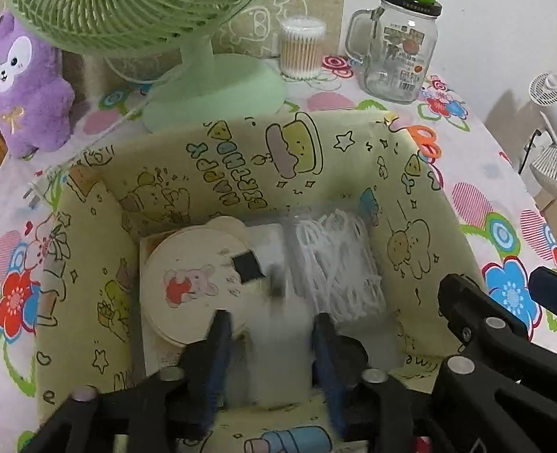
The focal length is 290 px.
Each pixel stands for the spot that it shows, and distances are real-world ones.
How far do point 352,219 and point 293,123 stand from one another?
0.082 m

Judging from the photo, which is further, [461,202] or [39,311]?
[461,202]

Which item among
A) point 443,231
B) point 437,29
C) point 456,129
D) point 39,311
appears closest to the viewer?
point 39,311

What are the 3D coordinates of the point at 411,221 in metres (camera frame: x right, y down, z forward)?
(0.073, -0.003, 0.149)

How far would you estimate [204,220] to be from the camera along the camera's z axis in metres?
0.201

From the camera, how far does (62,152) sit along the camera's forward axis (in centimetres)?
28.8

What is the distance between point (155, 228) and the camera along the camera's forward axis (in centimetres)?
19.8

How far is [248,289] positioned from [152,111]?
252 millimetres

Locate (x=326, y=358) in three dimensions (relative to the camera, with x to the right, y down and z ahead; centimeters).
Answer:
(1.6, 4.3, 8.8)

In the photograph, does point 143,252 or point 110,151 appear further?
point 143,252

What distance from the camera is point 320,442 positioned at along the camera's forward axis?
0.073 m

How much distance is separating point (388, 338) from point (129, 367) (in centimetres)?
16.3

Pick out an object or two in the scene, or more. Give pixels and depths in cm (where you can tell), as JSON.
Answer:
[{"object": "yellow-green cartoon-print box", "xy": [431, 244], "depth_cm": 13.2}, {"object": "purple plush", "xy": [27, 86]}, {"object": "cotton swab tub", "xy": [303, 47], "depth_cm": 30.9}]

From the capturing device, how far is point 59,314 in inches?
3.96

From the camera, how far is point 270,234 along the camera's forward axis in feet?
0.613

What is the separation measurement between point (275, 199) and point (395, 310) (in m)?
0.107

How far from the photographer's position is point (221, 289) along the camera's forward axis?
0.155 meters

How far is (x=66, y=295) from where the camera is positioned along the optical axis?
0.108 metres
